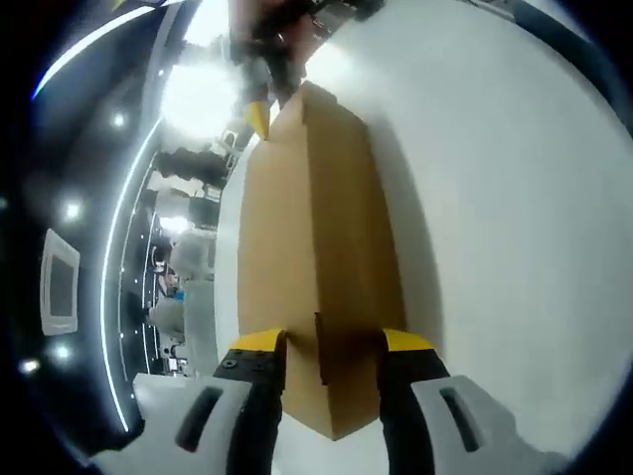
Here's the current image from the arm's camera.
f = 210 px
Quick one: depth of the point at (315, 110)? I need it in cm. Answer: about 15.9cm
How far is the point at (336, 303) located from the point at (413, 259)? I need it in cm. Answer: about 8.6cm
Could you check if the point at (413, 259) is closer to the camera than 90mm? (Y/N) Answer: N
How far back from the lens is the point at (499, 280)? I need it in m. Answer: about 0.103m
